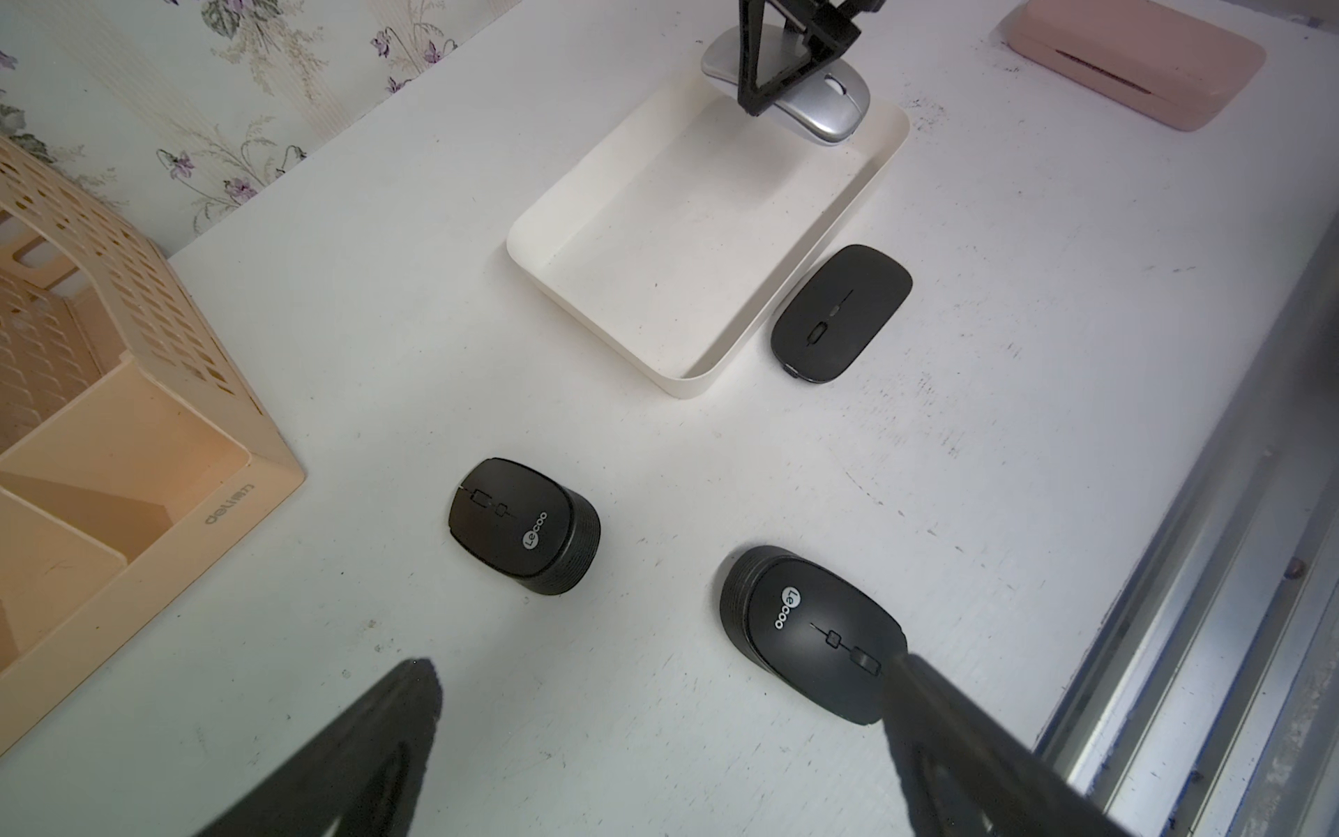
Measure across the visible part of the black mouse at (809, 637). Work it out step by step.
Physical size ≈ 5.6 cm
Edge pixels: (782, 678), (847, 582)
Apparent size = √((847 − 782)² + (678 − 582)²) = 116 px
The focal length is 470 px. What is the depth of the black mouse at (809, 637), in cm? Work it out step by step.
Distance from the camera = focal length × physical size ÷ apparent size = 470 × 5.6 ÷ 116 = 22.7 cm
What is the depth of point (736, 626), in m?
0.251
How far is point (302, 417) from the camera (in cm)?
34.9
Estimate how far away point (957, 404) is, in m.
0.302
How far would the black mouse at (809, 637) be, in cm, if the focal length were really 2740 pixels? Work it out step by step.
Distance from the camera = focal length × physical size ÷ apparent size = 2740 × 5.6 ÷ 116 = 132.3 cm
